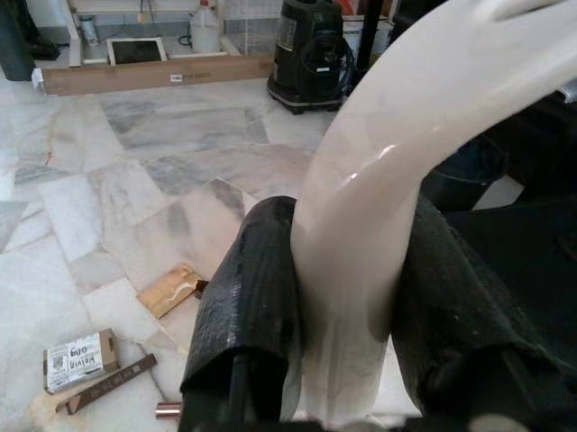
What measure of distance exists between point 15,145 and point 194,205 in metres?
0.681

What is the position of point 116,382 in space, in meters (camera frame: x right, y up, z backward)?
(-0.332, -0.331, -0.701)

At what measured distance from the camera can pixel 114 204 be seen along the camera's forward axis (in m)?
1.065

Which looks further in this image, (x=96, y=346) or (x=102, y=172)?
(x=102, y=172)

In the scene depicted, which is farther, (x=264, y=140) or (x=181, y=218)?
(x=264, y=140)

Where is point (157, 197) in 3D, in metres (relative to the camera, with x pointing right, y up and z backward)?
(-0.399, 0.041, -1.101)

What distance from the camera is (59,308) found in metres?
0.826

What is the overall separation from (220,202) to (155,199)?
0.636 ft

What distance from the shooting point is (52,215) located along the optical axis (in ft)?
3.330

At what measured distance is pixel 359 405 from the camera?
0.299 ft

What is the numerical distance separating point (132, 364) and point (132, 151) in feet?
2.479

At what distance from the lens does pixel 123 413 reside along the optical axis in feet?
2.240

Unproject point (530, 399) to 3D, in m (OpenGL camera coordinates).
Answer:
(0.051, -0.040, -0.077)

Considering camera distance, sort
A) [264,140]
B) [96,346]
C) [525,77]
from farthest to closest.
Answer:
[264,140] > [96,346] > [525,77]

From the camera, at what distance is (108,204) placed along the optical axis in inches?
41.86

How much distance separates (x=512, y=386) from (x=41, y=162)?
4.591 ft

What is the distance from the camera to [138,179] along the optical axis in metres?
1.151

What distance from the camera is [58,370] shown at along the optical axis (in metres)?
0.691

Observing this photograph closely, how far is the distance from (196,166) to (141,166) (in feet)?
0.589

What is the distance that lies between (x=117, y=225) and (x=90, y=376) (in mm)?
430

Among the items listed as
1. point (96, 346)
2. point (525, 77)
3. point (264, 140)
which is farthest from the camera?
point (264, 140)

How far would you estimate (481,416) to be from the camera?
87 mm
